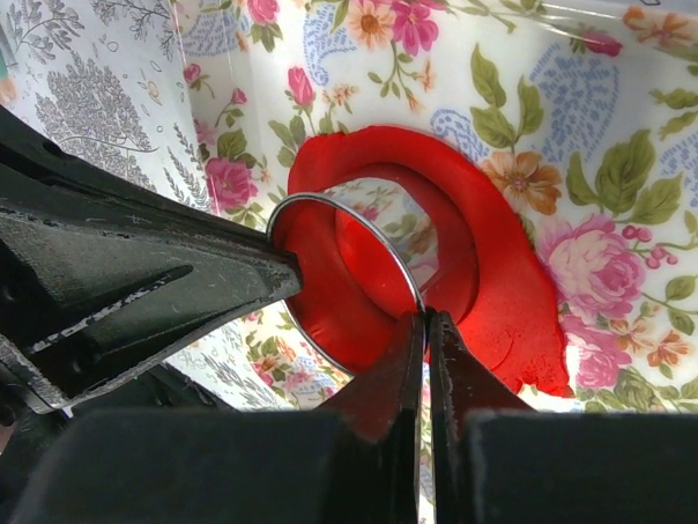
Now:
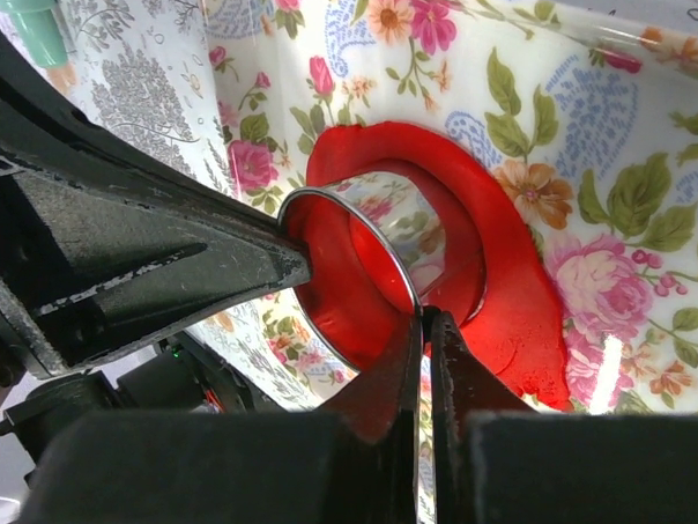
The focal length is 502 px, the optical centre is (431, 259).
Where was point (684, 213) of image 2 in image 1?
[670, 185]
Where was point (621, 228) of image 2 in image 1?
[610, 206]
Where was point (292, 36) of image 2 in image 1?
[269, 49]
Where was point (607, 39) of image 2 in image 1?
[589, 24]
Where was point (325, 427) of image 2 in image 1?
on the gripper
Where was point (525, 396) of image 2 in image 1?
[524, 387]
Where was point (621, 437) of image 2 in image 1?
on the gripper
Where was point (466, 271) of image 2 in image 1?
[459, 265]
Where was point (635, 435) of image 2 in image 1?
on the gripper
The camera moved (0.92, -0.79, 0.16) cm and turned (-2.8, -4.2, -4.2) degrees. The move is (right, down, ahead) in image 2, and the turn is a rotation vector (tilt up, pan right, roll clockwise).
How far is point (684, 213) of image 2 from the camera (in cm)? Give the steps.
Match in image 1: (670, 185)
Lens distortion: small
Corrected for the turn = (670, 185) rotated by (2.8, 4.2, 4.2) degrees = (725, 176)
Disparity in x = 725 − 684 = 41 px
Pixels from centre = 725 − 431 = 294 px
Depth = (focal length × move right − pixels from centre × move ahead) ÷ disparity = (502 × 0.92 − 294 × 0.16) ÷ 41 = (461.84 − 47.04) ÷ 41 = 414.8 ÷ 41 = 10.1 cm
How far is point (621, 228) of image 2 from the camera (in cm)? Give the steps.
Match in image 1: (610, 206)
Lens distortion: small
Corrected for the turn = (610, 206) rotated by (2.8, 4.2, 4.2) degrees = (658, 194)
Disparity in x = 658 − 621 = 37 px
Pixels from centre = 658 − 431 = 227 px
Depth = (focal length × move right − pixels from centre × move ahead) ÷ disparity = (502 × 0.92 − 227 × 0.16) ÷ 37 = (461.84 − 36.32) ÷ 37 = 425.52 ÷ 37 = 11.5 cm
